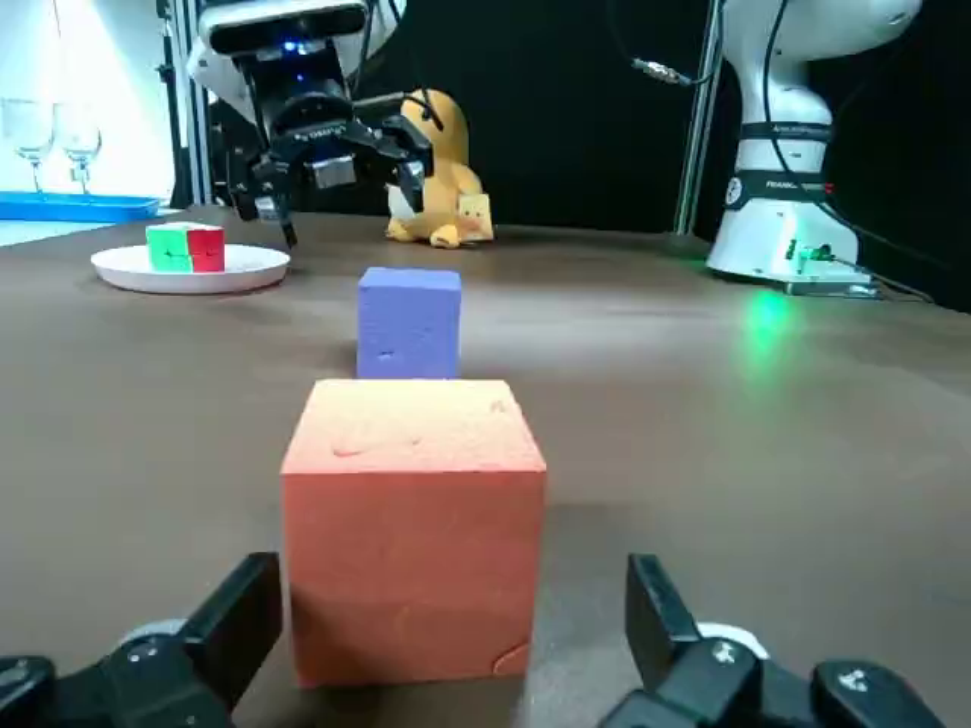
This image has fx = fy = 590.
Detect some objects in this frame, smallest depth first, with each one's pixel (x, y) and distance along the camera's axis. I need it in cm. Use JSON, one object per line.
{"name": "orange cube", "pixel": [414, 510], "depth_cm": 13.7}
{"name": "purple cube", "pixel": [408, 319], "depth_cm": 34.4}
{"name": "white plate", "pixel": [248, 269], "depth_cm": 61.4}
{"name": "yellow plush toy", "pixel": [455, 213], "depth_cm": 92.8}
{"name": "blue tray", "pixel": [14, 205], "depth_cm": 102.9}
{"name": "wine glass", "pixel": [26, 125], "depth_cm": 109.5}
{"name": "wine glass", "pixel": [78, 132], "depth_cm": 114.9}

